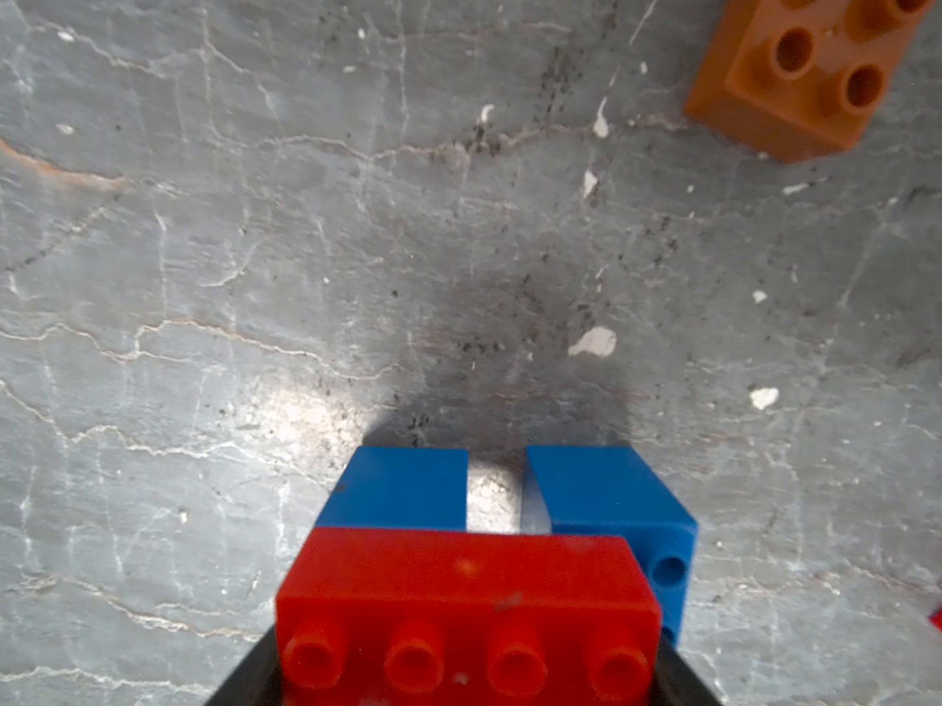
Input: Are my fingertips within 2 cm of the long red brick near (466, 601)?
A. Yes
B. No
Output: B
